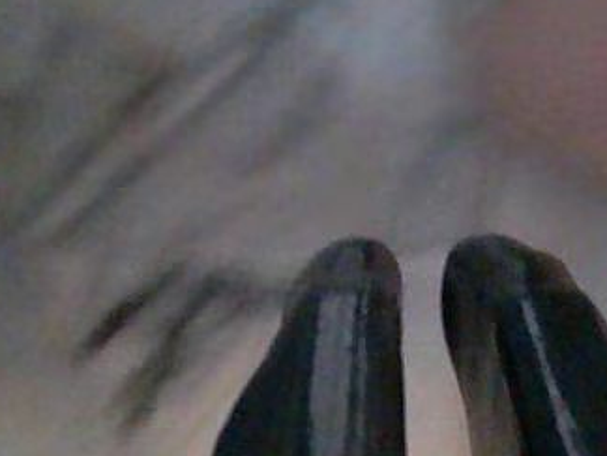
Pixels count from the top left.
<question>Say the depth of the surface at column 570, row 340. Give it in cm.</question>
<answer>6.8</answer>
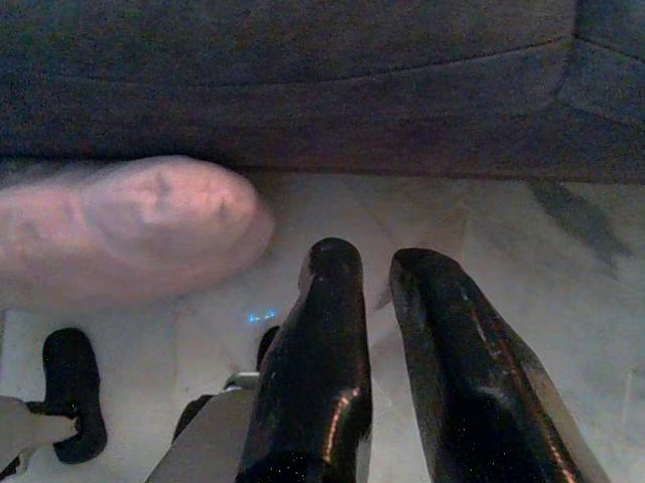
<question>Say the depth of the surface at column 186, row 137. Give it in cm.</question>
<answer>31.1</answer>
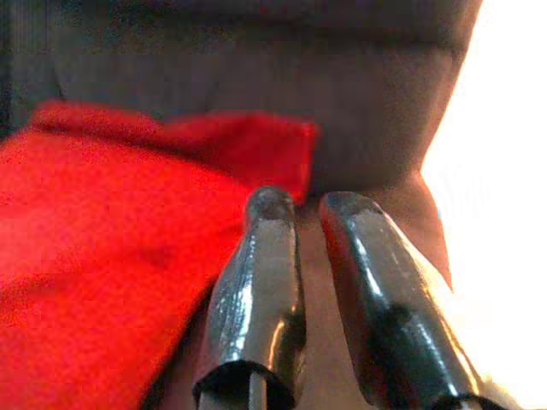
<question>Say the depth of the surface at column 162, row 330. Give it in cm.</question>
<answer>27.4</answer>
